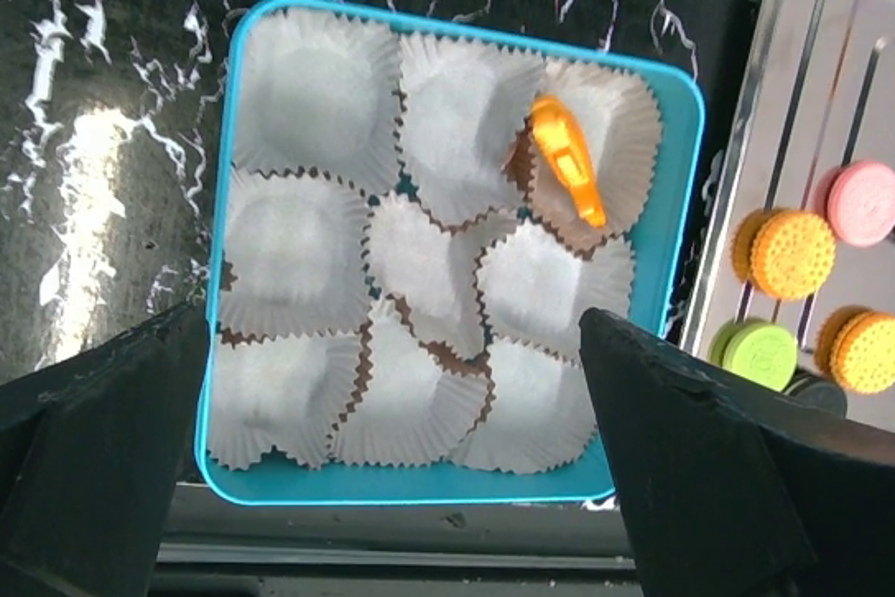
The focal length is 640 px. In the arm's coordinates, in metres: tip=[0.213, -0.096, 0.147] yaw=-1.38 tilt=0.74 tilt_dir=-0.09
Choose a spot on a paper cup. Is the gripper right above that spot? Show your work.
Paper cup: at (321, 69)
Spot straight below the gripper: (329, 243)
Gap right in the picture ≈ -0.001 m
Gap up in the picture ≈ 0.069 m
Picture right, in the arm's axes = (cos(yaw), sin(yaw)) = (cos(-1.38), sin(-1.38)) = (0.190, -0.982)
Picture up, in the arm's axes = (-sin(yaw), cos(yaw)) = (0.982, 0.190)
Move = gap right × picture right + gap up × picture up = -0.001 × (0.190, -0.982) + 0.069 × (0.982, 0.190) = (0.068, 0.014) m
Goal = tip + move = (0.213, -0.096) + (0.068, 0.014) = (0.281, -0.082) m
Distance to move = √(0.068² + 0.014²) = 0.069 m
Lined up (within 0.02 m)? 0.069 ≥ 0.02, so no
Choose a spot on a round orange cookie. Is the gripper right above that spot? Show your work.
Round orange cookie: at (792, 254)
Spot straight below the gripper: (329, 243)
Gap right in the picture ≈ 0.243 m
Gap up in the picture ≈ -0.015 m
Picture right, in the arm's axes = (cos(yaw), sin(yaw)) = (cos(-1.38), sin(-1.38)) = (0.190, -0.982)
Picture up, in the arm's axes = (-sin(yaw), cos(yaw)) = (0.982, 0.190)
Move = gap right × picture right + gap up × picture up = 0.243 × (0.190, -0.982) + (-0.015) × (0.982, 0.190) = (0.031, -0.241) m
Goal = tip + move = (0.213, -0.096) + (0.031, -0.241) = (0.244, -0.337) m
Distance to move = √(0.031² + (-0.241)²) = 0.243 m
Lined up (within 0.02 m)? 0.243 ≥ 0.02, so no
